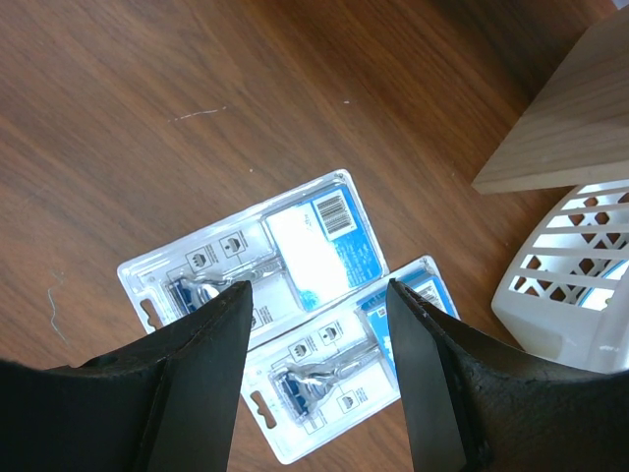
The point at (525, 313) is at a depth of 0.297 metres.
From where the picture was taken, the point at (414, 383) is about 0.108 metres away.
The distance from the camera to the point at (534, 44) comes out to 0.355 metres.
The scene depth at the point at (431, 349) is 0.089 metres.
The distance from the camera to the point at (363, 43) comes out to 0.322 metres.
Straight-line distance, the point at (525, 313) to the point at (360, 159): 0.179 metres.
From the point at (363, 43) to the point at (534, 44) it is 0.167 metres.
